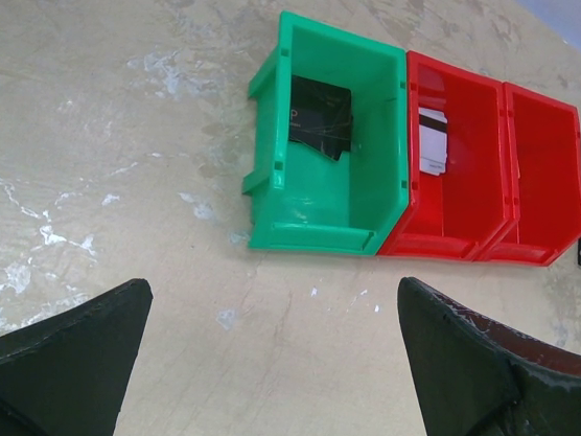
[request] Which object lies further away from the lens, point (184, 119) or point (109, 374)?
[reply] point (184, 119)
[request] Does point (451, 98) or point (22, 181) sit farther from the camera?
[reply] point (451, 98)
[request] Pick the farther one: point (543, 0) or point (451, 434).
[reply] point (543, 0)
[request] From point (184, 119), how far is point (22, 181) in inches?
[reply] 5.2
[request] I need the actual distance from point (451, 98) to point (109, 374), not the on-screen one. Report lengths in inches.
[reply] 16.3
